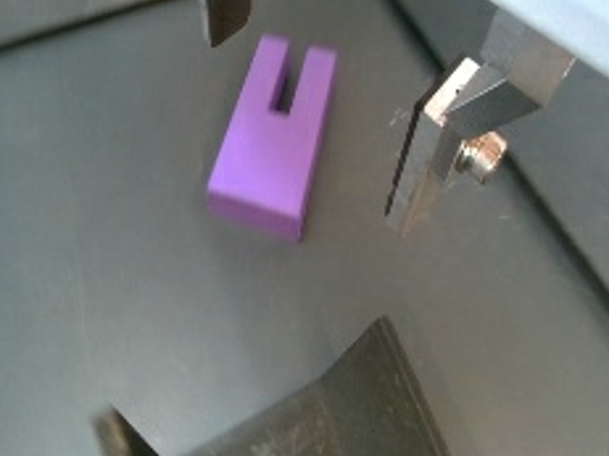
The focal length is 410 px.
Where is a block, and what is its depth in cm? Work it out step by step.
Position in the image: (262, 175)
Endpoints: (231, 127), (316, 145)
Apparent size = √((316 − 231)² + (145 − 127)²) = 87 px
Real size ≈ 5.0 cm
Distance = focal length × real size ÷ apparent size = 410 × 5.0 ÷ 87 = 23.6 cm
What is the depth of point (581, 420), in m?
0.186
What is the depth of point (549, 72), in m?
0.086
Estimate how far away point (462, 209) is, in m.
0.238
